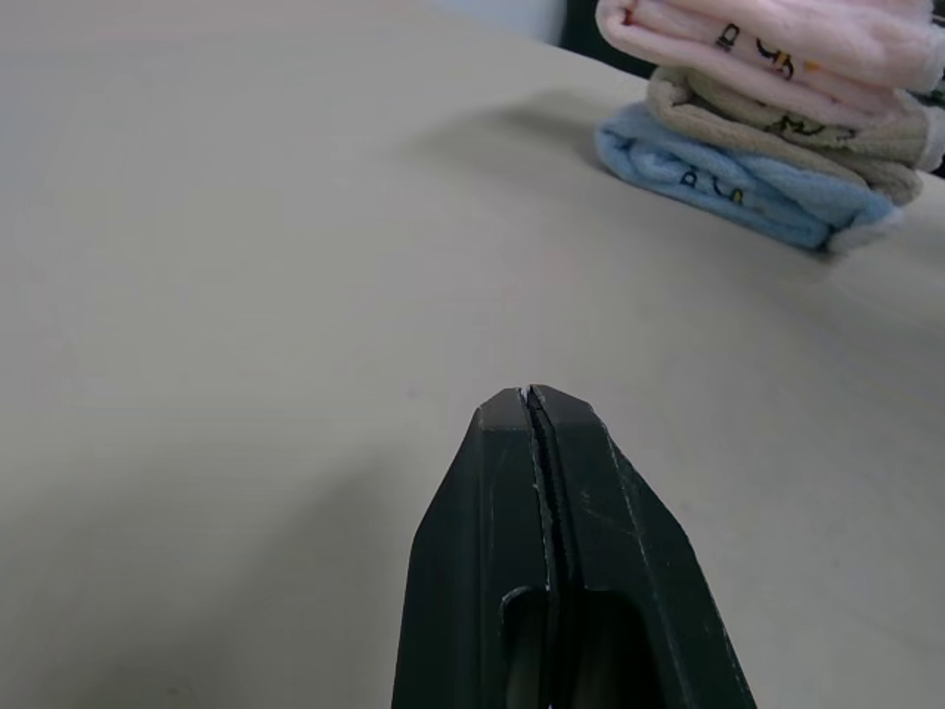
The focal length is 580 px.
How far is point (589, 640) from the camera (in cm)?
6.0
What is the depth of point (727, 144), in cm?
33.4
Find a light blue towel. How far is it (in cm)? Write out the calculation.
Position in the image: (812, 210)
Edge pixels: (598, 128), (878, 236)
Apparent span = √((878 − 598)² + (236 − 128)²) = 300 px
Real span ≈ 17.3 cm
Depth = focal length × real span / apparent span = 580 × 17.3 / 300 = 33.4 cm
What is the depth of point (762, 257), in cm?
31.7
